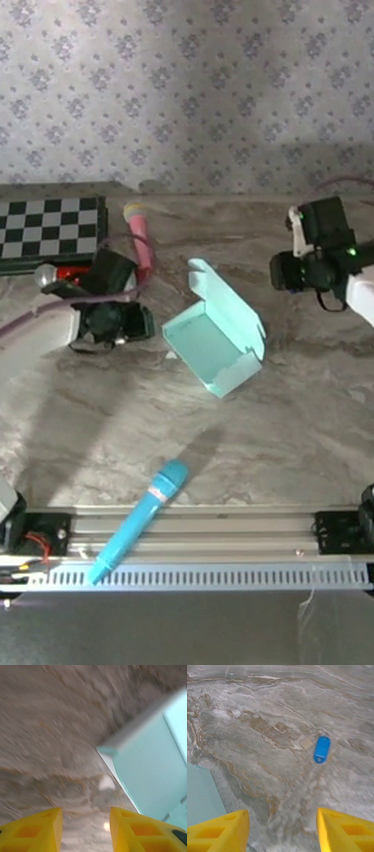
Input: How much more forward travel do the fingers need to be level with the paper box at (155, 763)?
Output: 11.3 cm.
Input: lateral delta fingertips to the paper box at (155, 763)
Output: Right: 9.4 cm.
